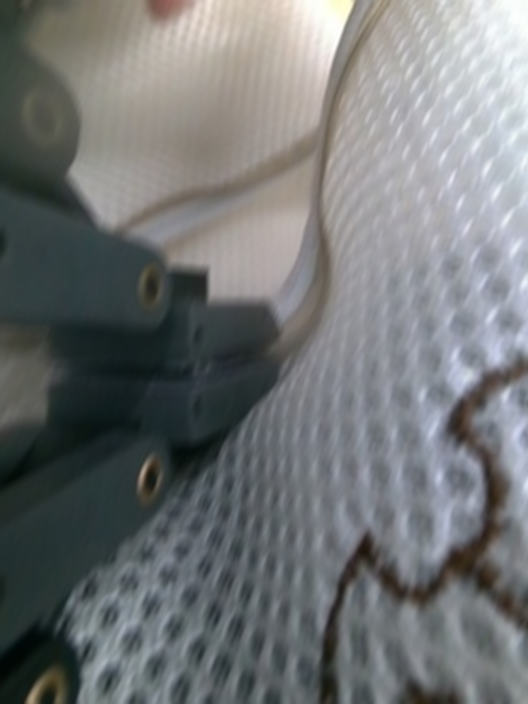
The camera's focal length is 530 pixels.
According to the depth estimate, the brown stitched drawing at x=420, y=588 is 57 mm from the camera.
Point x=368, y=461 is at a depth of 67 mm.
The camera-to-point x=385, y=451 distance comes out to 66 mm.
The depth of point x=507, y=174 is 71 mm.
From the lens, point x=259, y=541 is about 76 mm away.
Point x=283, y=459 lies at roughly 79 mm from the camera.
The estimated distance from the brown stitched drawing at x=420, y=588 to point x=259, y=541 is 26 mm.
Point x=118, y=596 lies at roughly 80 mm from the camera.
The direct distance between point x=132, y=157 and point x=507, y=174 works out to 118 mm.
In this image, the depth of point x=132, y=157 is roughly 156 mm.
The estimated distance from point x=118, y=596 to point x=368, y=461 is 43 mm.
